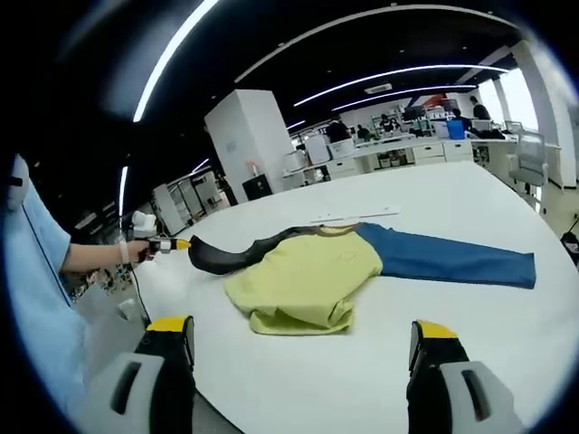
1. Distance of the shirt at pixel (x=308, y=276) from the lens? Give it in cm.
37.3 centimetres
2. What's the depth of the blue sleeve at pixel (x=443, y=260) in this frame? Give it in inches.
10.3 inches
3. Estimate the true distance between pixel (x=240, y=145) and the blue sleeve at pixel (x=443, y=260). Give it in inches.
127.1 inches
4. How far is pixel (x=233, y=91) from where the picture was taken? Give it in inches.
93.0 inches
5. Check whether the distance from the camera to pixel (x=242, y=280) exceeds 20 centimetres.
Yes
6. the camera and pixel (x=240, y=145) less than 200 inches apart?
Yes
